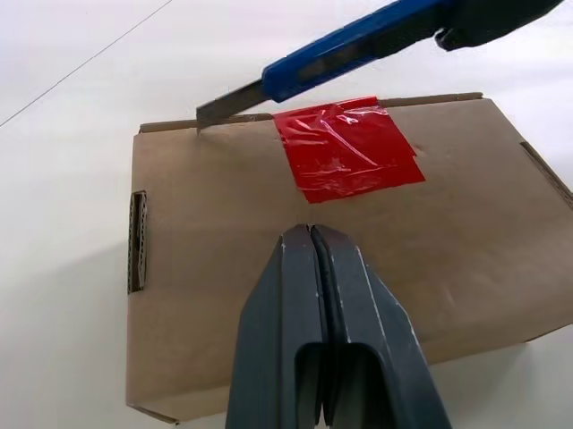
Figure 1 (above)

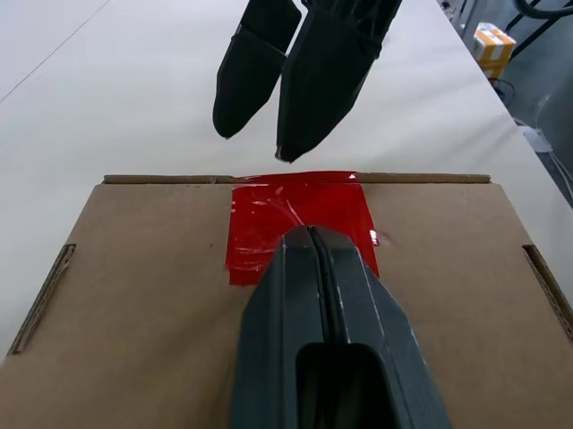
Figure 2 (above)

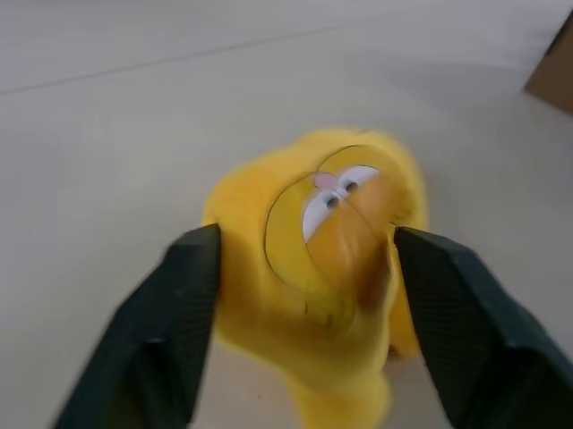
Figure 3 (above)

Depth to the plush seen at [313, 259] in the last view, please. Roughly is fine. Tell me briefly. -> Its depth is about 0.09 metres.
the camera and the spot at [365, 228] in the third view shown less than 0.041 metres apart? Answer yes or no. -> No.
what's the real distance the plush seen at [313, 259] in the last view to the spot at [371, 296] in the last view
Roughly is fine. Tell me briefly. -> approx 0.02 metres
